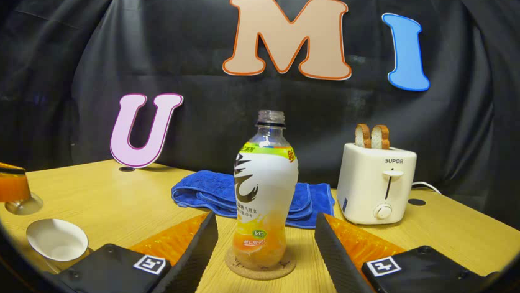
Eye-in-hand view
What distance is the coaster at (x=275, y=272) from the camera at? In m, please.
0.190 meters
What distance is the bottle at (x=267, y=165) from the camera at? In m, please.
0.171 meters
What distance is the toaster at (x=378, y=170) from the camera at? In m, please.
0.305 meters
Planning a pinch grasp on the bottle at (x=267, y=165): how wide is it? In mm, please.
57 millimeters
